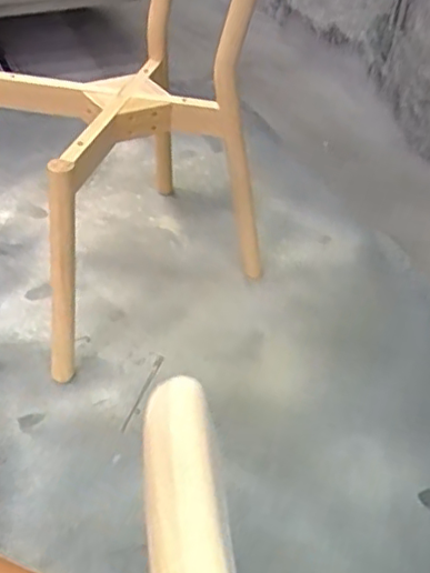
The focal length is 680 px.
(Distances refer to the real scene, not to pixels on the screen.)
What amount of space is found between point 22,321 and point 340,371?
607 millimetres

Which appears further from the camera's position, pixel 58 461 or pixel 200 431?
pixel 58 461

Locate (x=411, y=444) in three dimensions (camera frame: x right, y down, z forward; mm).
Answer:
(335, 268, 1192)

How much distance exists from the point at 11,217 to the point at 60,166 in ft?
1.986

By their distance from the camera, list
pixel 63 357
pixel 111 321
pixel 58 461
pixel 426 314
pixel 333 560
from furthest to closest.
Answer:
pixel 426 314, pixel 111 321, pixel 63 357, pixel 58 461, pixel 333 560

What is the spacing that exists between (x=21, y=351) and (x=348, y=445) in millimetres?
599

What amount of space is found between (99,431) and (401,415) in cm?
54.1

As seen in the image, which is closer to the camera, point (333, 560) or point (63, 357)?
point (333, 560)

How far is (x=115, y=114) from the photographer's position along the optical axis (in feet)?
3.732

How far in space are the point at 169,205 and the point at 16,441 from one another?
688mm

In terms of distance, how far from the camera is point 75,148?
103.6 cm

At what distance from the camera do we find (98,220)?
59.99 inches

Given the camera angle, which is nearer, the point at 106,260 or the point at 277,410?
the point at 277,410

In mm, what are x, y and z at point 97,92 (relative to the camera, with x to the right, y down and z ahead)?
(-208, -341, 1162)

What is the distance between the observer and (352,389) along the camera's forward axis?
126.5cm

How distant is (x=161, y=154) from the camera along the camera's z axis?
5.223ft

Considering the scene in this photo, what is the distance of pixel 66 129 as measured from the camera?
1.409 meters

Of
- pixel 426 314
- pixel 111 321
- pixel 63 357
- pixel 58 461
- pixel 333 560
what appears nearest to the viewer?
pixel 333 560

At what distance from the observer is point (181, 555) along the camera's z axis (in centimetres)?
24.4

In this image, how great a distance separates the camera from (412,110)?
267.2 cm

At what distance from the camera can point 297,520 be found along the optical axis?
1019 mm

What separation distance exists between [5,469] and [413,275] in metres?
0.964

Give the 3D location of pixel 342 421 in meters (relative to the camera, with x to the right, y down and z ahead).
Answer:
(0.219, 0.230, 1.193)
